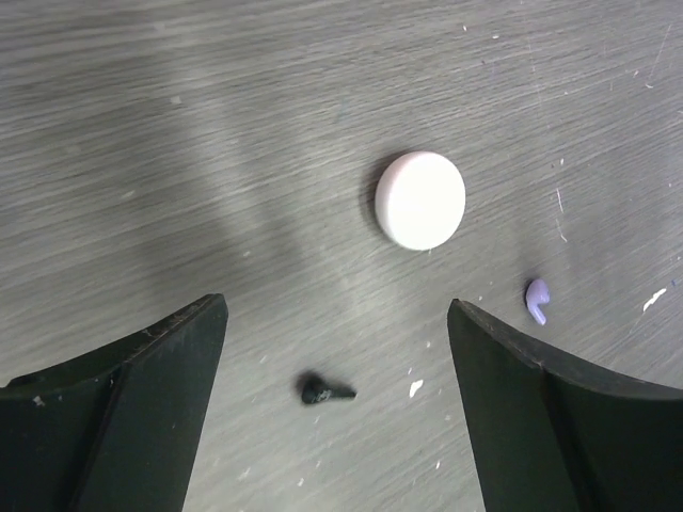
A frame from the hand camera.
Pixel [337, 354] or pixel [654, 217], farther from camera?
Pixel [654, 217], it's more distant.
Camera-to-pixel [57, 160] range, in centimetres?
I'd estimate 15.5 cm.
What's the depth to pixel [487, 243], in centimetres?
Pixel [487, 243] sits about 25.2 cm away.
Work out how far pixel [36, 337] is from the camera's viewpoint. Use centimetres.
It's roughly 16.3 cm from the lens.
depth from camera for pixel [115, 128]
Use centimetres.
I'd estimate 16.1 cm.
